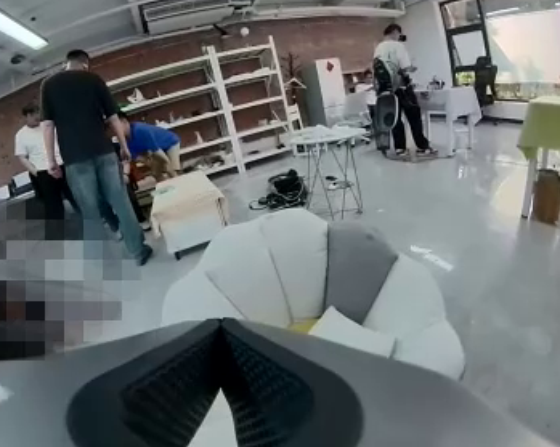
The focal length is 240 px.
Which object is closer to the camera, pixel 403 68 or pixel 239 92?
pixel 403 68

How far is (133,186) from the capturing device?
96.05 inches

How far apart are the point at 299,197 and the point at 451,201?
49.86 inches

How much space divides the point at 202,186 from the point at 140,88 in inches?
105.33

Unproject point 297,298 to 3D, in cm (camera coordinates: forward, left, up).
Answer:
(80.5, -6.2, -25.0)

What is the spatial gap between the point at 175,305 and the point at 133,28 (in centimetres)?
434.7

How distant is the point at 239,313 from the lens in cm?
73.4

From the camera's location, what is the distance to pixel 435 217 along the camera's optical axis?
1.699 metres

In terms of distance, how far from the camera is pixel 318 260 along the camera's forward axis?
802 millimetres

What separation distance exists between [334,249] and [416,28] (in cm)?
611.7

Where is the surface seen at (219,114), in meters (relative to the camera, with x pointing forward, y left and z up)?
(3.615, 0.952, 1.782)

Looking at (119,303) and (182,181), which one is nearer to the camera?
(119,303)

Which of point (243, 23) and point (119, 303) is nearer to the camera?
point (119, 303)

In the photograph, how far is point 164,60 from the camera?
10.097 ft

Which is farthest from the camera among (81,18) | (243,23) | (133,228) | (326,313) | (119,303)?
(243,23)

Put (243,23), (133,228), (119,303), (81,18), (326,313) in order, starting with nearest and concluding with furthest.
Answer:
(326,313), (119,303), (133,228), (81,18), (243,23)

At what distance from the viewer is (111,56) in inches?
106.55

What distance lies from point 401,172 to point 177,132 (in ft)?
10.522

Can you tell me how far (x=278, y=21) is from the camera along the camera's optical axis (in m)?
3.589

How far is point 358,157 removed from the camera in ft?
10.578

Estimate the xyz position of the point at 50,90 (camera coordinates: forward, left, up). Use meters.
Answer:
(0.993, 1.456, 0.859)

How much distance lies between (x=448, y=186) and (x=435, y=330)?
1.921 meters

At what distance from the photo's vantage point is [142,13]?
7.474 feet
